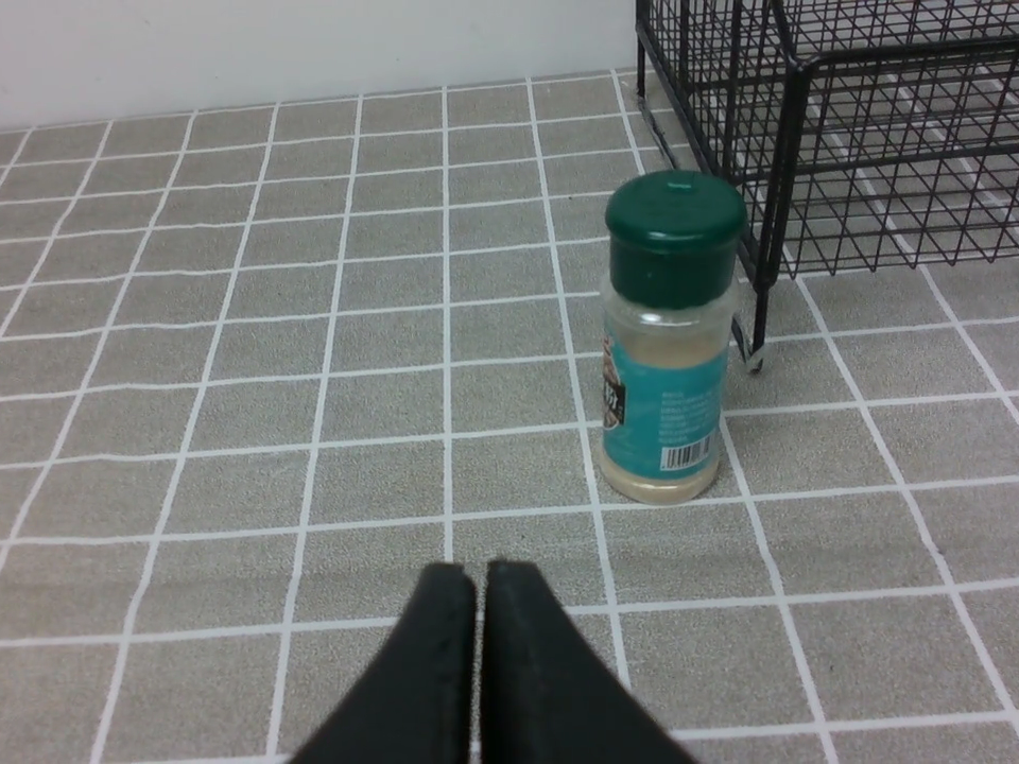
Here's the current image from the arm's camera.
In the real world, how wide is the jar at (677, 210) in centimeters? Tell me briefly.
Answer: 3.5 centimetres
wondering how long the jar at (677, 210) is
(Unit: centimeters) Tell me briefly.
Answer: 10.6 centimetres.
